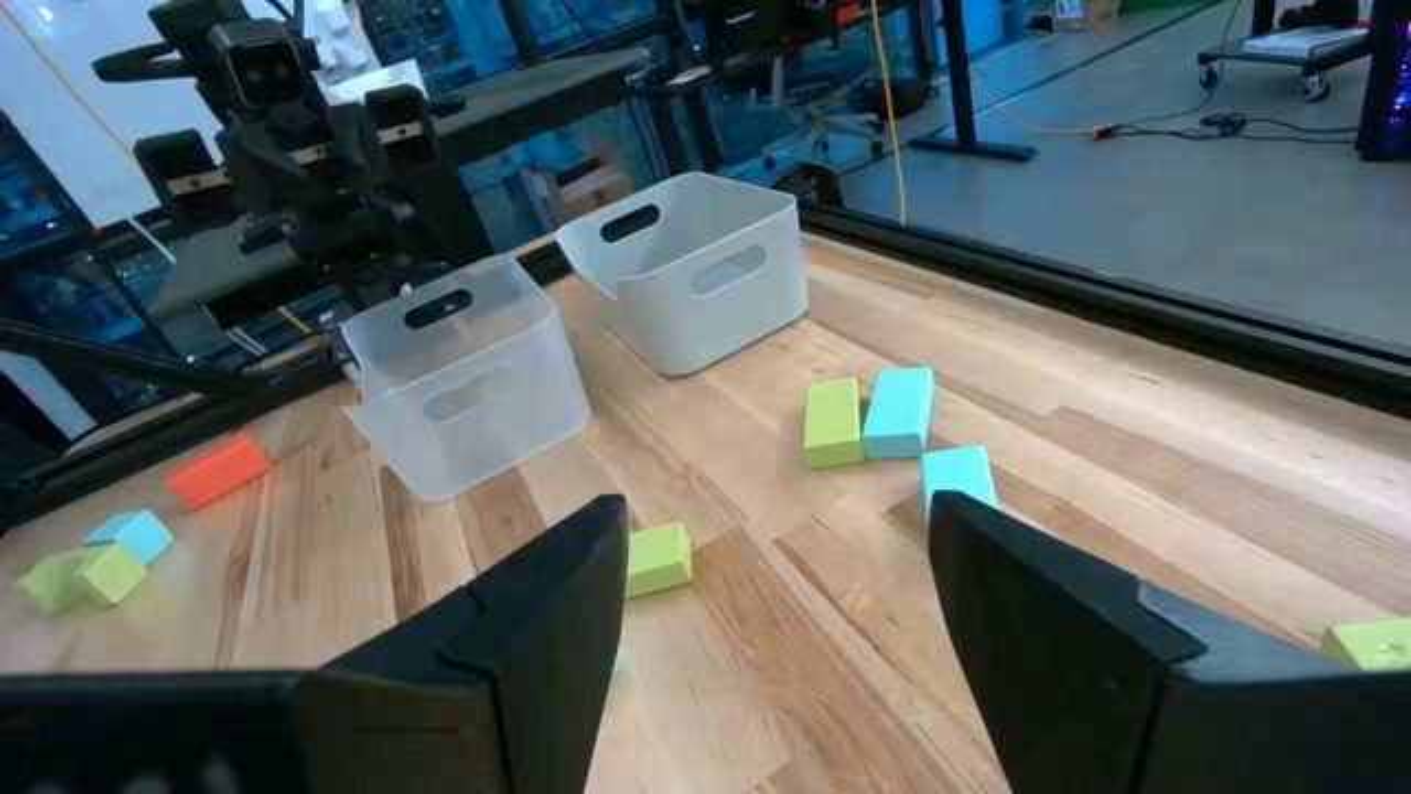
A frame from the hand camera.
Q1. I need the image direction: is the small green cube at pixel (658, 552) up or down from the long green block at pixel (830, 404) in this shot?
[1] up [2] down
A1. 2

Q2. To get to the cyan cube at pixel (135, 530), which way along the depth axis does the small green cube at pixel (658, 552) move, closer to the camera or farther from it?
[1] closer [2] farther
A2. 2

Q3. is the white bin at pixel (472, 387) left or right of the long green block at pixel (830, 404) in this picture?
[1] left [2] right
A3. 1

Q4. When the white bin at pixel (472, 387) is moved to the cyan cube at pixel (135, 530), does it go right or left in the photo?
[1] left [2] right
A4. 1

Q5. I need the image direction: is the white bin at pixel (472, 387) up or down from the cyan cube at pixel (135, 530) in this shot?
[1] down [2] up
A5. 2

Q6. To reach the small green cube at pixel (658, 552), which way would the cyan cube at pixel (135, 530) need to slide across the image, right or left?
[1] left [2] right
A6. 2

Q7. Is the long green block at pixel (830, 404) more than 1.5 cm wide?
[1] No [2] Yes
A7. 2

